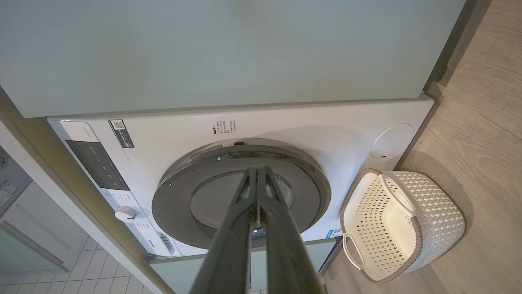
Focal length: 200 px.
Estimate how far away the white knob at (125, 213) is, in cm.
48.6
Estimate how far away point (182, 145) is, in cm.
39.8
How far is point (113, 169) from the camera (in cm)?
41.5
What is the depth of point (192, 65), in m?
0.309
